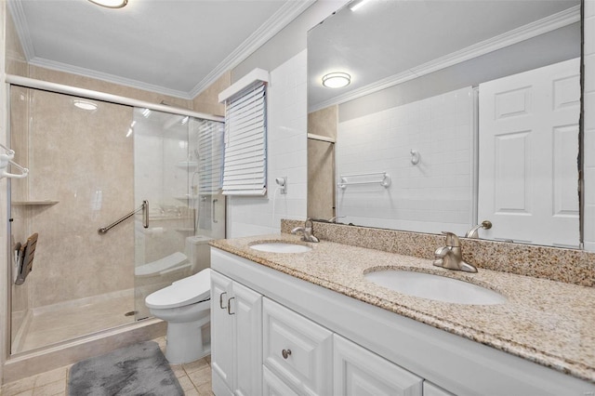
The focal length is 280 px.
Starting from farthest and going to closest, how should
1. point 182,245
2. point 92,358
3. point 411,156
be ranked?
point 182,245 → point 92,358 → point 411,156

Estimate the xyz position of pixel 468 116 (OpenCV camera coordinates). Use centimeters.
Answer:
(67, -32, 110)

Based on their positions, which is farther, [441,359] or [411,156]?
[411,156]

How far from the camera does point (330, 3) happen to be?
1.66 m

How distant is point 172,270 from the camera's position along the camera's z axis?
8.47 feet

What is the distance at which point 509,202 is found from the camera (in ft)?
3.21

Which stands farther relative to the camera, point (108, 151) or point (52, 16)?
point (108, 151)

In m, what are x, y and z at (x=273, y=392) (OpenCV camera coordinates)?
(-0.09, 0.77, 1.10)

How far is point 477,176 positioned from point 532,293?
464mm

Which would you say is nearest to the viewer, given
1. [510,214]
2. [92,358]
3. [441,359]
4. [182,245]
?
[441,359]

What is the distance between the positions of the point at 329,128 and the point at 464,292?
112 centimetres

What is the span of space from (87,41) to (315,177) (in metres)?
2.35

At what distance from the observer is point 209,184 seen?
2.77 metres

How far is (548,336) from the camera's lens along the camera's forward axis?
515mm

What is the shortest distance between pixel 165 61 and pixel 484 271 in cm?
309

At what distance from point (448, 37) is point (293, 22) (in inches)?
46.5

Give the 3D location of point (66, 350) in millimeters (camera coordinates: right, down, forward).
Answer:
(-1589, 1052, 1908)

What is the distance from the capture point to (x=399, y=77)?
53.1 inches

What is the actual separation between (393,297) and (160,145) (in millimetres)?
2549

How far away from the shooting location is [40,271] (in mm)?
2611

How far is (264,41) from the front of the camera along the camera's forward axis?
221 centimetres

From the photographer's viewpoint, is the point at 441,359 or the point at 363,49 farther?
the point at 363,49

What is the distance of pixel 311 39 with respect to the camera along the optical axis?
1774 mm
